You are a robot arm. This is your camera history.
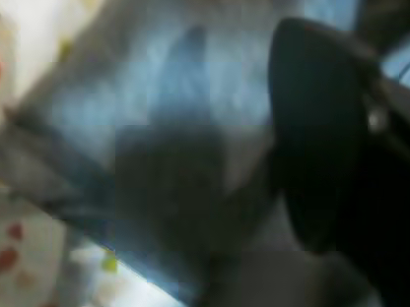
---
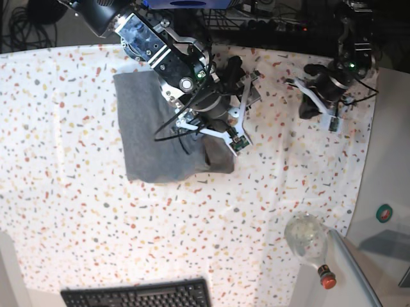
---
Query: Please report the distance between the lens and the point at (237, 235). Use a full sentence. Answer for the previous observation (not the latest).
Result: The camera's distance to the point at (237, 235) comes out to 20.6cm.
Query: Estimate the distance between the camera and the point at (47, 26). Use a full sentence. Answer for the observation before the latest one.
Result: The range from the camera to the point at (47, 26) is 18.4cm.
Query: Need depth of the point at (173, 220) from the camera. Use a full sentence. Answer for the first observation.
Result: The camera sees the point at (173, 220) at a depth of 20.5cm.
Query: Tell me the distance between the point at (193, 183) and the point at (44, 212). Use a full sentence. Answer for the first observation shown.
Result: Measured in 3D, the distance from the point at (193, 183) to the point at (44, 212) is 5.8cm.
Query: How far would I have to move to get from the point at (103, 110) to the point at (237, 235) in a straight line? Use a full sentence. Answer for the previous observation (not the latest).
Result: The distance from the point at (103, 110) to the point at (237, 235) is 6.7cm.
